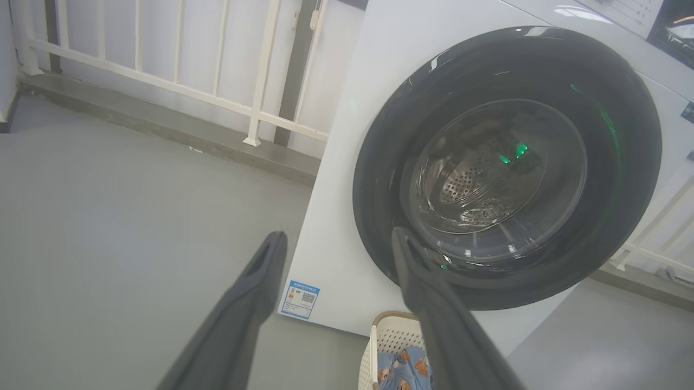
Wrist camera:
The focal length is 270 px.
Teleop here, how wide is the small blue label at (302, 293) so I can set the jaws in millimetres? No need to be exact. Reply in plain English. Answer: Looks like 66 mm.
Depth check: which is nearer the camera, the basket at (396, 331) or the white railing at (316, 20)? Reply in plain English. Answer: Going with the basket.
